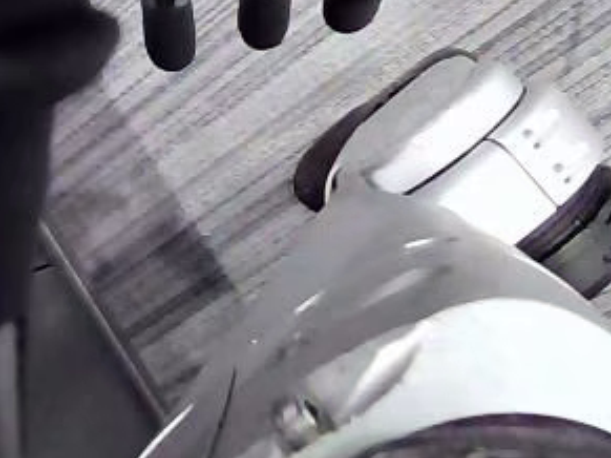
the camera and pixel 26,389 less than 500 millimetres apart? Yep
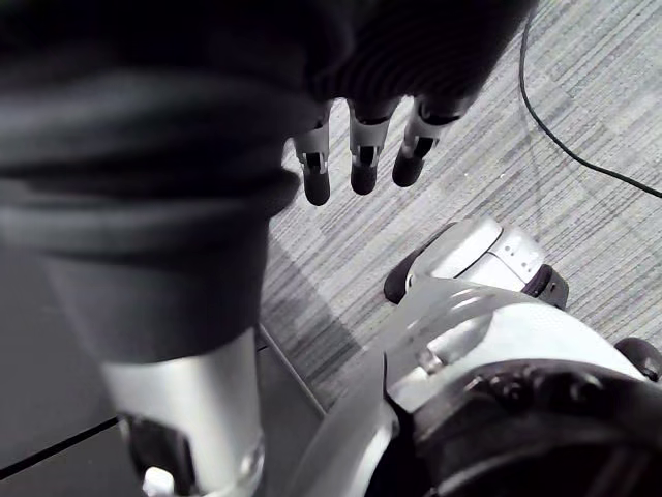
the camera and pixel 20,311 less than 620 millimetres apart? Yep
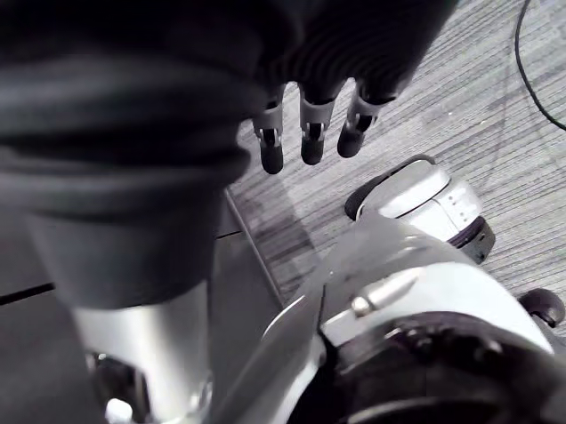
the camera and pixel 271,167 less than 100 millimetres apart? Nope
